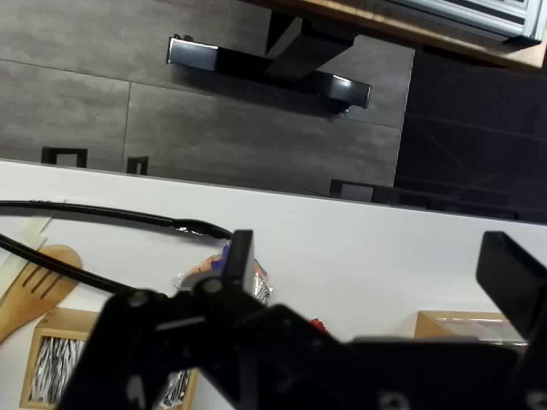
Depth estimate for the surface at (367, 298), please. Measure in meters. 0.57 m
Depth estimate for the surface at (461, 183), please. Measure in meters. 1.65 m
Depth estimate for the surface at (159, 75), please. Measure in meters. 1.36 m
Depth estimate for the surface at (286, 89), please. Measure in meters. 1.44 m
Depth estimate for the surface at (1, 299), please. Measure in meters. 0.48 m
